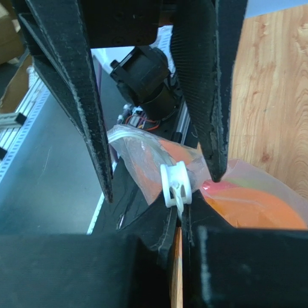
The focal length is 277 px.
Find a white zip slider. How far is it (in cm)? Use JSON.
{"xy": [174, 186], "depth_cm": 11.8}
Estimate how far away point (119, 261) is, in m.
0.032
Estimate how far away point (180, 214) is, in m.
0.098
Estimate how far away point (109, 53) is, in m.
0.412
